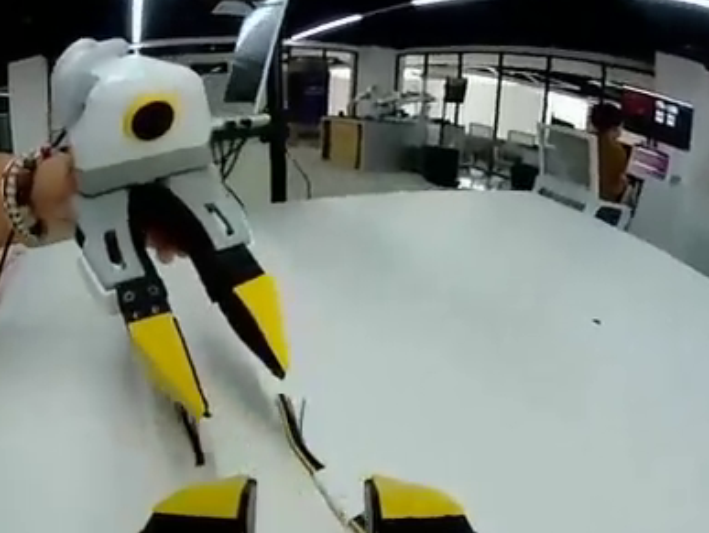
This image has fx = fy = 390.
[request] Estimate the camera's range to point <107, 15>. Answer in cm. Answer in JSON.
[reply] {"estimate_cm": 358.1}
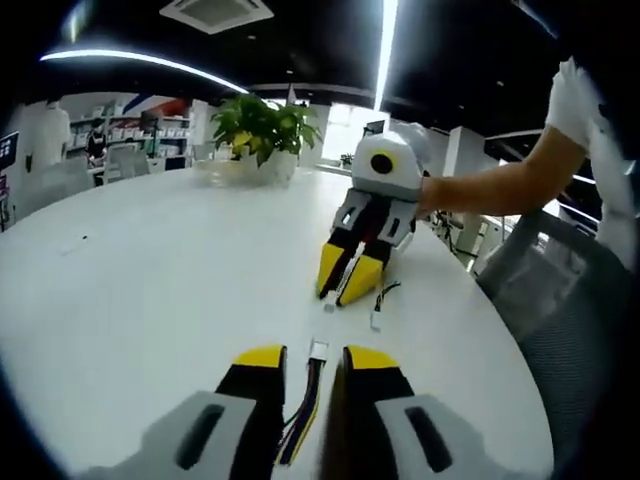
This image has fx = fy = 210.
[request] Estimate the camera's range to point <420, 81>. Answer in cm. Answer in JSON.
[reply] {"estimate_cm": 260.6}
